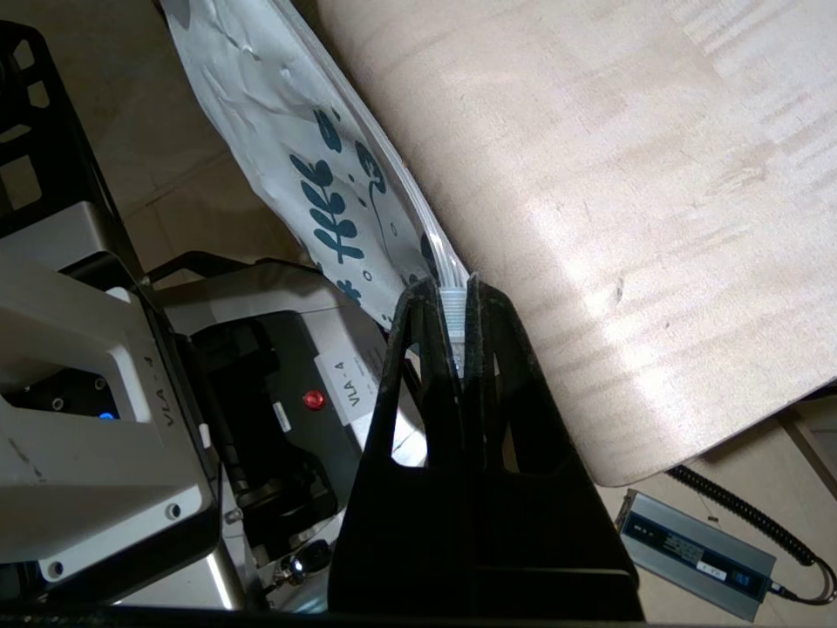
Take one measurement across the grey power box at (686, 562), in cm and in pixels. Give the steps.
True span ≈ 10.5 cm
Opposite edges: (676, 584), (706, 524)
Span in pixels = √((706 - 676)² + (584 - 524)²) = 67 px
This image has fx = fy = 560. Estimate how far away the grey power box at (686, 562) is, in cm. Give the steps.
Depth = focal length · true span / span in pixels = 560 · 10.5 / 67 = 87.8 cm
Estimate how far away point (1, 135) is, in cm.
53.6
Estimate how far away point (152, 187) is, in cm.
130.3
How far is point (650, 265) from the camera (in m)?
0.231
